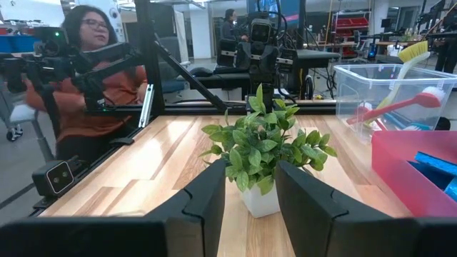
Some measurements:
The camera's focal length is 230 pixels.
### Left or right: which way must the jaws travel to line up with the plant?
right

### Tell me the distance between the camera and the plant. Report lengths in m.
0.287

